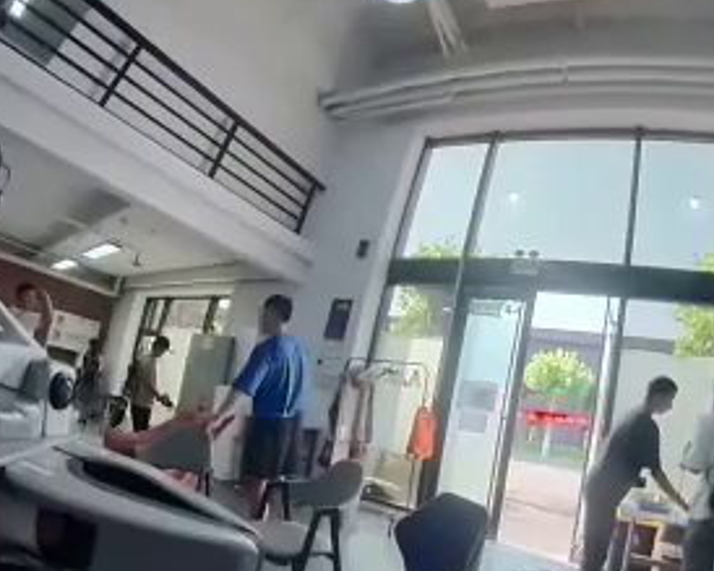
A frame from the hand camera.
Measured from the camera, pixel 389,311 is 438 cm away.
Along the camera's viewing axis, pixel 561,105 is 388 cm out.
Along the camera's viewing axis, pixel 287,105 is 511 cm out.
